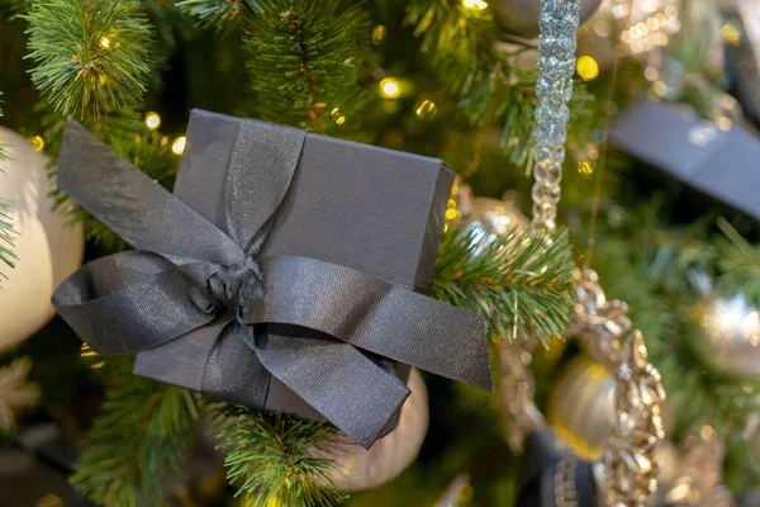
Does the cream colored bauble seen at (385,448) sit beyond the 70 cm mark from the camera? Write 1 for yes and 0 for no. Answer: 0
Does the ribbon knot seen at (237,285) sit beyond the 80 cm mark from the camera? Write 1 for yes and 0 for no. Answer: 0
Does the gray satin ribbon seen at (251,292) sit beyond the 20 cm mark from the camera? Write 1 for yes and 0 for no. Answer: 1
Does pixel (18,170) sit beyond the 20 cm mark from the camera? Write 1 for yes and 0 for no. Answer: 1
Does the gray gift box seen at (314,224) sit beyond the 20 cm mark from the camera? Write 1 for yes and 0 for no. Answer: 1
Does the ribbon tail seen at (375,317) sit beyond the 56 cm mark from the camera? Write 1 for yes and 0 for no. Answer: 0
